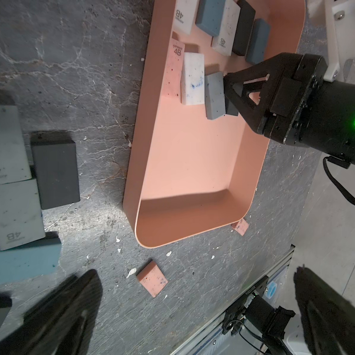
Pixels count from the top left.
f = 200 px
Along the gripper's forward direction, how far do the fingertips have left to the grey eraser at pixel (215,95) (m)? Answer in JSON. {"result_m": 0.161}
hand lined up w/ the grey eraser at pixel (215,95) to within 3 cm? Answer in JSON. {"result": false}
